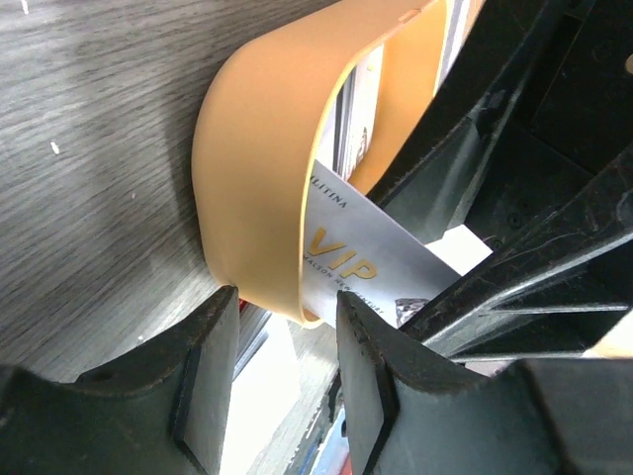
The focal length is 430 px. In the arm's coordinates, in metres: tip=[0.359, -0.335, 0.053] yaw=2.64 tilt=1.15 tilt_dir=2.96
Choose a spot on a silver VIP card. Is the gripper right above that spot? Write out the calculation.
Silver VIP card: pixel (363, 265)
Going straight down, the gripper lands at: (205, 266)
Offset right in the picture ≈ 0.005 m
Offset up in the picture ≈ 0.015 m
Picture right, in the arm's axes = (cos(yaw), sin(yaw)) = (cos(2.64), sin(2.64)) = (-0.877, 0.481)
Picture up, in the arm's axes = (-sin(yaw), cos(yaw)) = (-0.481, -0.877)
Move = offset right × picture right + offset up × picture up = 0.005 × (-0.877, 0.481) + 0.015 × (-0.481, -0.877) = (-0.012, -0.011) m
Target = tip + move = (0.359, -0.335) + (-0.012, -0.011) = (0.347, -0.346) m
Distance to move = √((-0.012)² + (-0.011)²) = 0.016 m
Lined up (within 0.02 m)? 0.016 < 0.02, so yes
